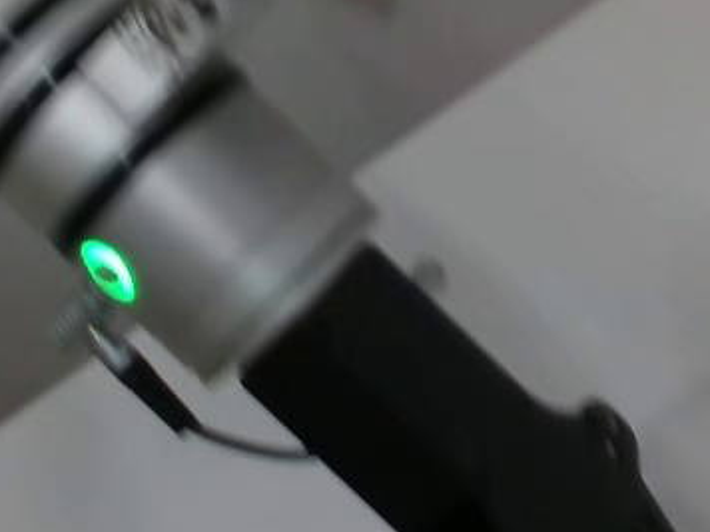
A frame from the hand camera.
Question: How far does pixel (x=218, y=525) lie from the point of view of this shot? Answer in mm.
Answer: I'd estimate 569 millimetres.

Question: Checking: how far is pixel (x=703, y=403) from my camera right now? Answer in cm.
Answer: 47.4 centimetres.

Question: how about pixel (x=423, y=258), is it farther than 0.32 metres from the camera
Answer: yep

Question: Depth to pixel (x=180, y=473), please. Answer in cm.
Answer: Around 61.4 centimetres.

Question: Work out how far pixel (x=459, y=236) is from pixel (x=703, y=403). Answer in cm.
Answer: I get 19.6 centimetres.

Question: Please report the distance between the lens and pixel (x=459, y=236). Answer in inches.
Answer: Roughly 25.1 inches from the viewpoint.

